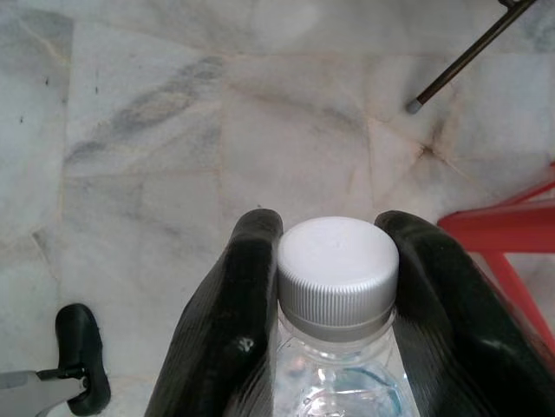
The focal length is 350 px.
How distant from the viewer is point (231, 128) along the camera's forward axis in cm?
73.5

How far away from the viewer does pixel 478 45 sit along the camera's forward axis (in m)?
0.693

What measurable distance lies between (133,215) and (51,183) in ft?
0.581

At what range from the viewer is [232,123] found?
73.7cm

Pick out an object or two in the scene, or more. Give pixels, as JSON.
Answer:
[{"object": "clear plastic bottle", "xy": [337, 261]}]

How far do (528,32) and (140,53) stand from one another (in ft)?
2.993

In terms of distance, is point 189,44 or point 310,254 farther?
point 189,44

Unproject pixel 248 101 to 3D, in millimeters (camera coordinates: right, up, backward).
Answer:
(-54, 215, -747)

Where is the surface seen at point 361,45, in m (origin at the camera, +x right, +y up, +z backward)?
(0.201, 0.361, -0.805)

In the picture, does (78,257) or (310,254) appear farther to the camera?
(78,257)

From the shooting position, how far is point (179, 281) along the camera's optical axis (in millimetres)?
686

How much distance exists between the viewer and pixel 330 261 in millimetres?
77

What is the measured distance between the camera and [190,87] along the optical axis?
2.446 ft

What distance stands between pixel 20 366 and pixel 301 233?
798 millimetres

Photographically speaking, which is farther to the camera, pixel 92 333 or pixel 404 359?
pixel 92 333

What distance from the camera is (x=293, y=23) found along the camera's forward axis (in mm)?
797

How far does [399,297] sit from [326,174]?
2.172 ft

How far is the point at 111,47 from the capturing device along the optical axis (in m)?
0.755
